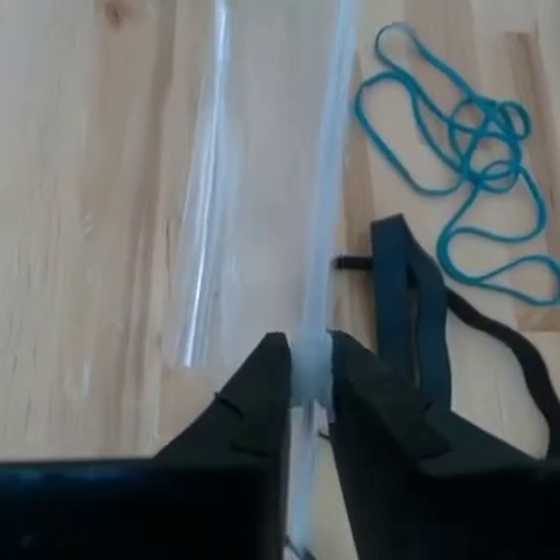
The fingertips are 4.8 inches off the table.
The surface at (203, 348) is 0.0 inches above the table.
